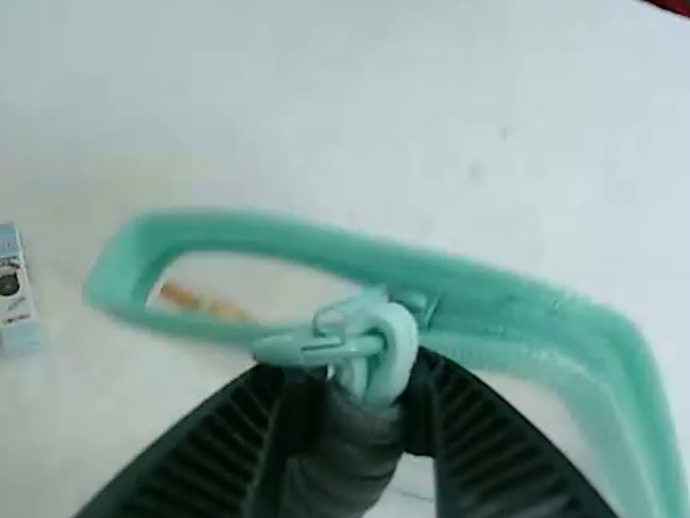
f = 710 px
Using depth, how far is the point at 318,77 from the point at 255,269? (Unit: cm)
11.4 cm
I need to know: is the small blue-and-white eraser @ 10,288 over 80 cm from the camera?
no
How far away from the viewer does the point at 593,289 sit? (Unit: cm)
37.5 cm
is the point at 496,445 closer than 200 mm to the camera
yes
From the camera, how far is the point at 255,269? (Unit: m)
0.360 m
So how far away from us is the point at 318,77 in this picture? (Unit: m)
0.393 m
